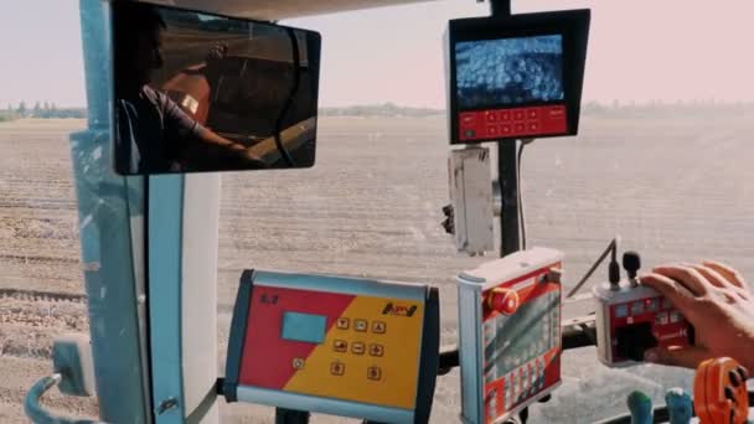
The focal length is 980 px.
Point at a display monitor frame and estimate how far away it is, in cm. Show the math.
Position in the image: (521, 109)
Edges: (450, 136), (590, 14)
Apparent size = sqrt((590 - 450)^2 + (136 - 14)^2) = 186 px
Actual size: about 23.4 cm
Depth = focal length * actual size / apparent size = 980 * 23.4 / 186 = 123.3 cm
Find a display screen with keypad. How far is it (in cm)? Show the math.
Position in the image: (332, 345)
Edges: (246, 335), (418, 355)
Apparent size = sqrt((418 - 246)^2 + (355 - 335)^2) = 173 px
Actual size: about 20.0 cm
Depth = focal length * actual size / apparent size = 980 * 20.0 / 173 = 113.3 cm
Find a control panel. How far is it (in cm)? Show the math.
Position in the image: (635, 319)
Edges: (604, 283), (659, 346)
Apparent size = sqrt((659 - 604)^2 + (346 - 283)^2) = 84 px
Actual size: about 9.5 cm
Depth = focal length * actual size / apparent size = 980 * 9.5 / 84 = 110.8 cm
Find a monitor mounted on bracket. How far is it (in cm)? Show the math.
Position in the image: (515, 76)
Edges: (448, 108), (587, 41)
Apparent size = sqrt((587 - 448)^2 + (108 - 41)^2) = 154 px
Actual size: about 19.3 cm
Depth = focal length * actual size / apparent size = 980 * 19.3 / 154 = 122.8 cm
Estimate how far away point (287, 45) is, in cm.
116.2
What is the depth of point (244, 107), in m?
1.131
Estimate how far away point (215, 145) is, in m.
1.120
